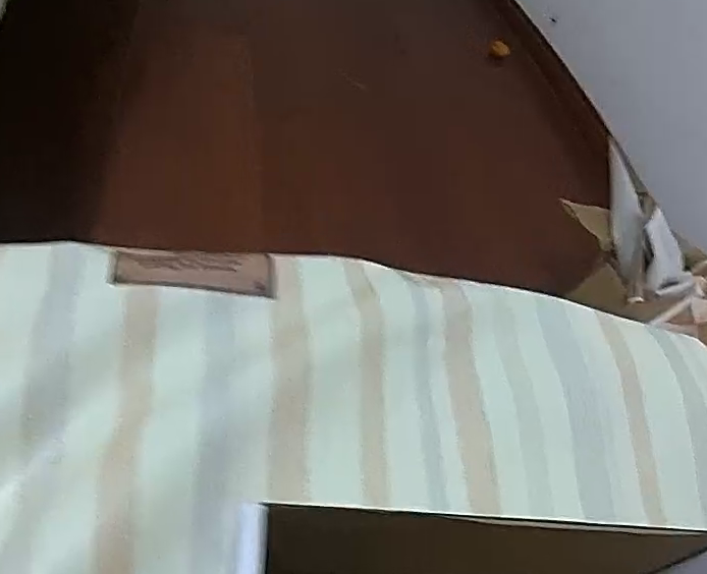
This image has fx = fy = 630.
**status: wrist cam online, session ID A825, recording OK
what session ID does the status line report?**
The session ID is A825.

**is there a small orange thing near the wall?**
yes, there is

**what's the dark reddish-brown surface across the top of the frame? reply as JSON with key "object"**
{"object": "floor"}

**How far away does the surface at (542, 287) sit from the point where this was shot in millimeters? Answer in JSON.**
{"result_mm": 1016}

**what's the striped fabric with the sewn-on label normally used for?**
covering a bed or furniture

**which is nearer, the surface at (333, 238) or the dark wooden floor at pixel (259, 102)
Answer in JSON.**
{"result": "surface at (333, 238)"}

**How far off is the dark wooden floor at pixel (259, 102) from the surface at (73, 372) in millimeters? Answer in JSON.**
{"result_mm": 996}

